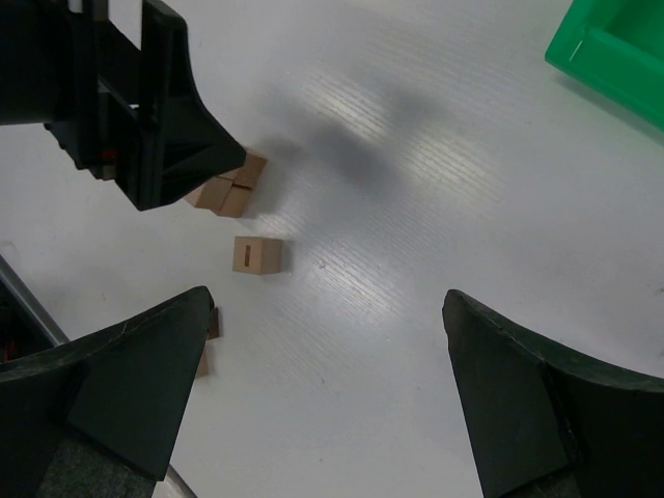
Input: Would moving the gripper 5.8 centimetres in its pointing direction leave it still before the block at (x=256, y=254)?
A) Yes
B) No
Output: A
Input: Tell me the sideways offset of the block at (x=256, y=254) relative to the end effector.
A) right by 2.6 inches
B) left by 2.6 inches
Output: B
